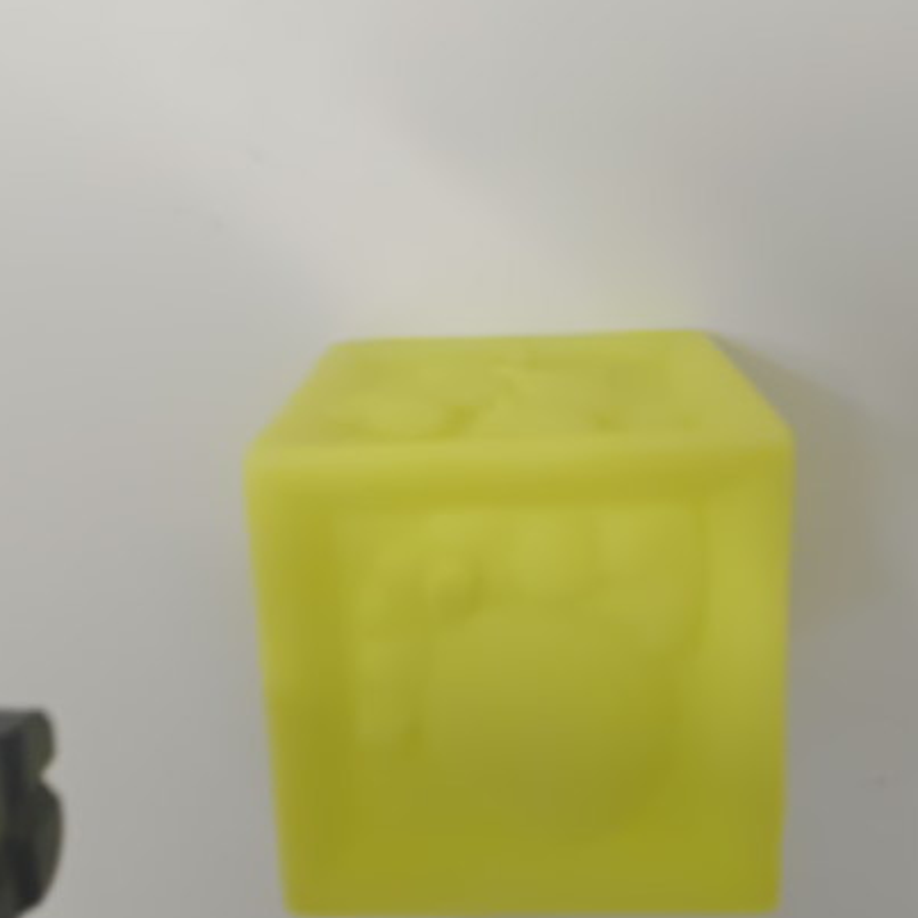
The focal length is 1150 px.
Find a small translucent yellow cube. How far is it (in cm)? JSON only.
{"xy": [525, 538], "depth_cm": 11.9}
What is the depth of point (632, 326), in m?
0.162
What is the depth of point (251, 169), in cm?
15.6
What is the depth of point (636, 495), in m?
0.118
